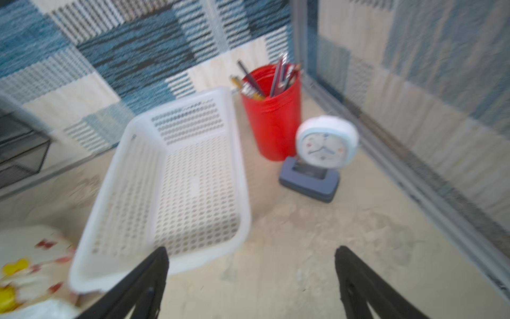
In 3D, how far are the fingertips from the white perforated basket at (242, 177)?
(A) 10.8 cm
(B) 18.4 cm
B
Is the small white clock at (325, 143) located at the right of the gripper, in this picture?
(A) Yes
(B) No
A
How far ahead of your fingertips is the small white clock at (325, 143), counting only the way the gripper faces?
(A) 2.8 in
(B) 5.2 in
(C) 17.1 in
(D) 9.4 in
D
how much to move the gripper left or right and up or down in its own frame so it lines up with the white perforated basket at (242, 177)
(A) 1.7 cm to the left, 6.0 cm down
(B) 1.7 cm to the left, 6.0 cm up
A
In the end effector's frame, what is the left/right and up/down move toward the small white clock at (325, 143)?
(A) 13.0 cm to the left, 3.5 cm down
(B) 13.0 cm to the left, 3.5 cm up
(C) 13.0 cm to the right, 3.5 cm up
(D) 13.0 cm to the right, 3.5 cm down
D
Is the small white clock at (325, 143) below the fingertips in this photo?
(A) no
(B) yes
A
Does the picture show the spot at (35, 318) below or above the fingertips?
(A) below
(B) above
A
